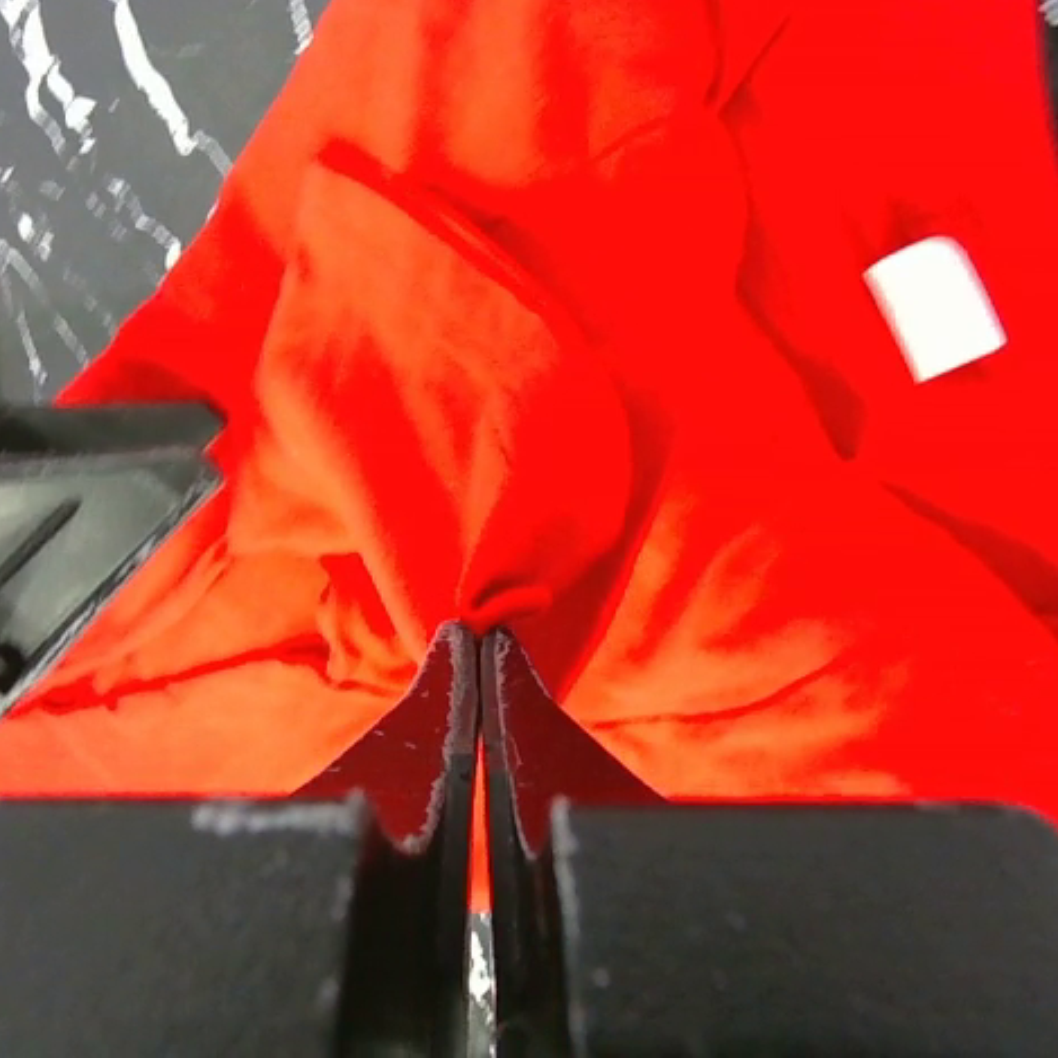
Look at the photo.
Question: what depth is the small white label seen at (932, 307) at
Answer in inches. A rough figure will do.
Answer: The z-distance from the camera to the small white label seen at (932, 307) is 7 inches.

